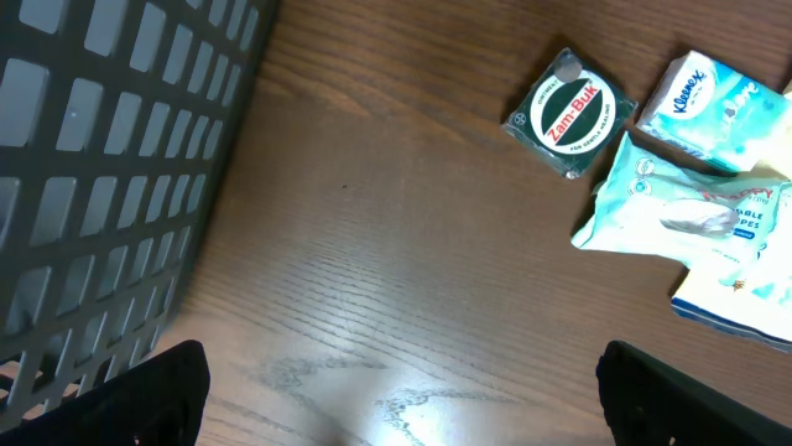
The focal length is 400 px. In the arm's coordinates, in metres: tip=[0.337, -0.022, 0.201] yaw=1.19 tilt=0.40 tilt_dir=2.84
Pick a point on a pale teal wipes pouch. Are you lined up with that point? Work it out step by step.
Pale teal wipes pouch: pixel (677, 214)
Where the gripper would land: (407, 251)
Gap right in the picture ≈ 0.175 m
Gap up in the picture ≈ 0.030 m
Picture right, in the arm's axes = (cos(yaw), sin(yaw)) = (cos(1.19), sin(1.19)) = (0.372, 0.928)
Picture up, in the arm's axes = (-sin(yaw), cos(yaw)) = (-0.928, 0.372)
Move = gap right · picture right + gap up · picture up = 0.175 · (0.372, 0.928) + 0.030 · (-0.928, 0.372) = (0.037, 0.174) m
Target = tip + move = (0.337, -0.022) + (0.037, 0.174) = (0.374, 0.152) m
Length of the move = √(0.037² + 0.174²) = 0.178 m
Lined up (within 0.02 m)? 0.178 ≥ 0.02, so no
